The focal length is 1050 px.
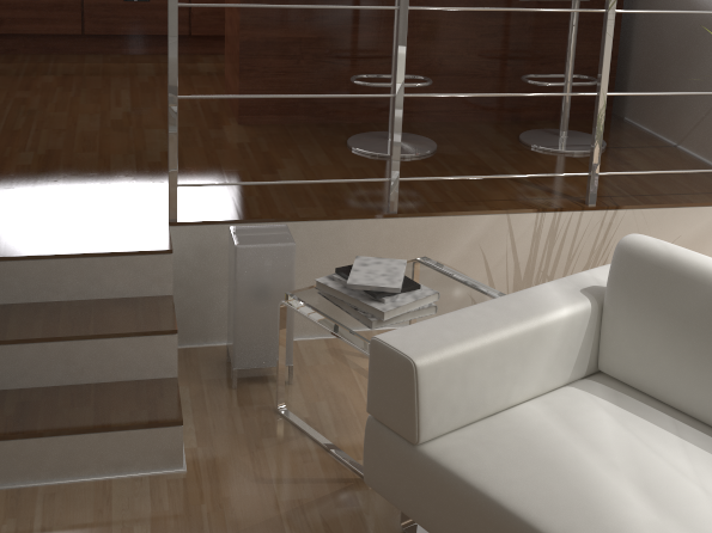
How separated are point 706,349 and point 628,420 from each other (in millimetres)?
245

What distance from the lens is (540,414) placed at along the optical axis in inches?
99.5

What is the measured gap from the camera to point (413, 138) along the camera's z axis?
4.55m

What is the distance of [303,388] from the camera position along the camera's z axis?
342 cm

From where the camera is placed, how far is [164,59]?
608 cm

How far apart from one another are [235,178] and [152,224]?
22.5 inches

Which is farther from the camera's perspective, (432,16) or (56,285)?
(432,16)

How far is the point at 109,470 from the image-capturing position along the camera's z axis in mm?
2926

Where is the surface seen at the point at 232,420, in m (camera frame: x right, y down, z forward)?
(-0.37, 0.45, 3.23)

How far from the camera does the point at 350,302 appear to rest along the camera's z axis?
2.99m

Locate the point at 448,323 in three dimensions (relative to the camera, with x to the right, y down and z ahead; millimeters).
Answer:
(220, 132, 2532)

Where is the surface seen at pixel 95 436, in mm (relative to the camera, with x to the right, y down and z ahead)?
(-689, 443, 2878)

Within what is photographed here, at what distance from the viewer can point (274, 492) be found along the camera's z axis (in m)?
2.89

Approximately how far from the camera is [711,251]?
400 cm

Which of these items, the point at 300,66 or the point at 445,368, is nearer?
the point at 445,368

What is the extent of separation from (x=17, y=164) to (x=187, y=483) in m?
1.69

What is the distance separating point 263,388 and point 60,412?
2.28 feet

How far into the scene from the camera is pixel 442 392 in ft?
7.91

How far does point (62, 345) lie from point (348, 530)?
0.96 m

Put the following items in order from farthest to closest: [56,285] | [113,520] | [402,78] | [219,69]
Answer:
1. [219,69]
2. [402,78]
3. [56,285]
4. [113,520]

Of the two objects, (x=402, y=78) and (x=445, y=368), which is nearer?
(x=445, y=368)

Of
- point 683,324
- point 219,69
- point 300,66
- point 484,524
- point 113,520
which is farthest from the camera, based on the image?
point 219,69

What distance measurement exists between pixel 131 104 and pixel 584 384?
3031 millimetres
